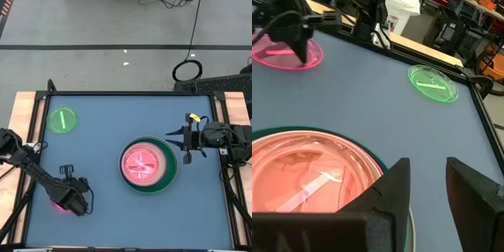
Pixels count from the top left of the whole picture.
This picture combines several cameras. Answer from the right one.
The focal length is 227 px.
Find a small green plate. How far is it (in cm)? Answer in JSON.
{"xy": [433, 82], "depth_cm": 62.6}
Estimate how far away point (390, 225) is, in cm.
5.3
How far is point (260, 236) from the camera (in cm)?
3.5
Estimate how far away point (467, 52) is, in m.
2.66
